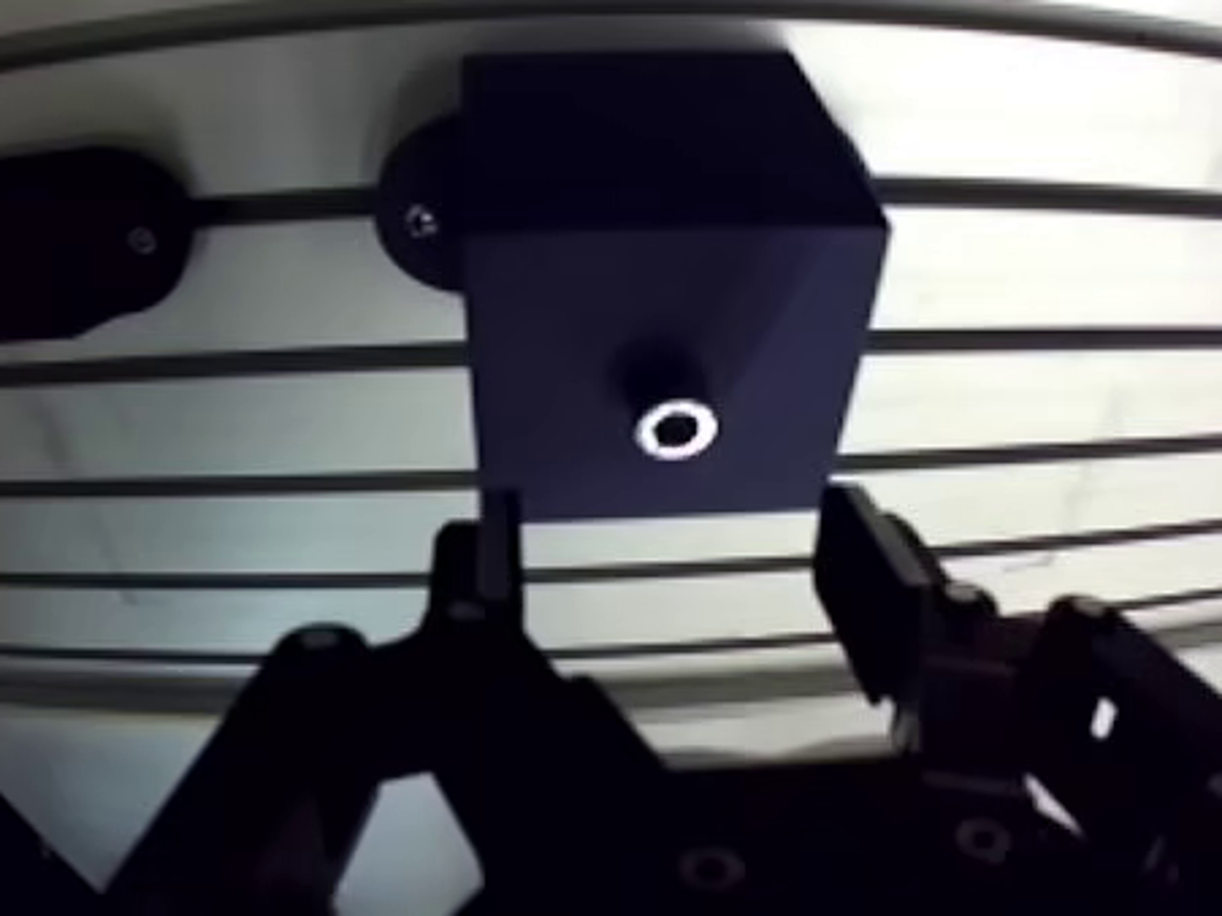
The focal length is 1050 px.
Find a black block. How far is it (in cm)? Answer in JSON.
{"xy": [662, 250], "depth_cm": 17.2}
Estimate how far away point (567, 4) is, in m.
0.214
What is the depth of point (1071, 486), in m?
0.320
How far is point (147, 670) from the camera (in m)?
0.398
